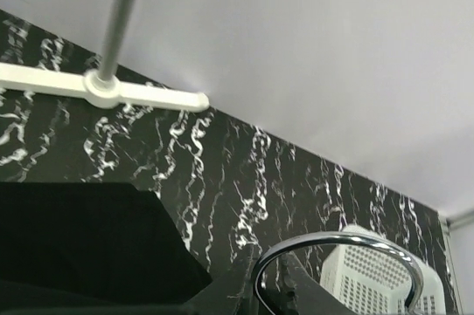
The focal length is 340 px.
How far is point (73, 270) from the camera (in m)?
0.441
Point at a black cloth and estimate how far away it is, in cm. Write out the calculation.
Position in the image: (103, 243)
Edge pixels: (102, 302), (103, 184)
Apparent size = √((103 − 102)² + (302 − 184)²) = 118 px
Real size ≈ 17.1 cm
Depth = focal length × real size ÷ apparent size = 340 × 17.1 ÷ 118 = 49.3 cm
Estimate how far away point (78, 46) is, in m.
0.593
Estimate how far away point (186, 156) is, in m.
0.619
